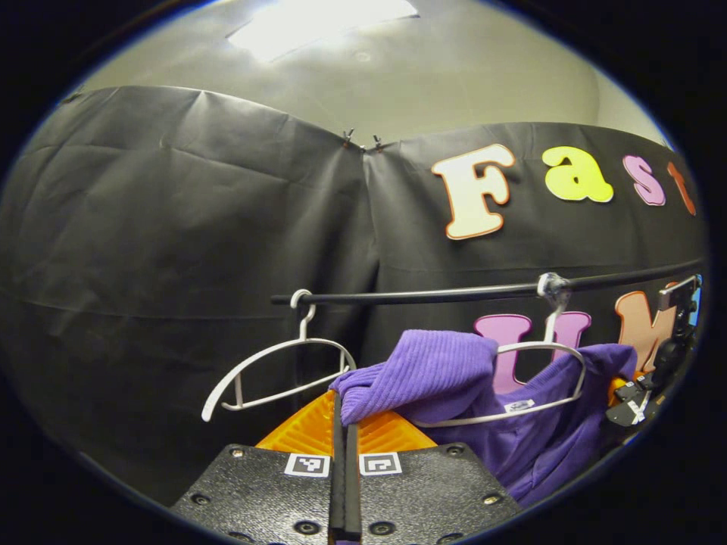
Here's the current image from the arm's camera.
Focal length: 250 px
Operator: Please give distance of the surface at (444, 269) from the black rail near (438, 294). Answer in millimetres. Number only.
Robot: 432
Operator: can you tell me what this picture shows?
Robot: a gripper with orange fingers is holding part of a purple garment that hangs on a white hanger from a black rail, with an empty hanger beside it and colourful letters on a black backdrop.
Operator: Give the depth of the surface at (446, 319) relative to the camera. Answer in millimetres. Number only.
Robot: 652
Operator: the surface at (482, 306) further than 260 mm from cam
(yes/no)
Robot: Yes.
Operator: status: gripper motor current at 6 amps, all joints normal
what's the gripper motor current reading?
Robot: 6 amps
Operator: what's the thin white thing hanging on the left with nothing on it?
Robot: an empty clothes hanger
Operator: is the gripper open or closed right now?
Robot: closed
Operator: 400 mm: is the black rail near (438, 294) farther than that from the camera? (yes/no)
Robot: No.
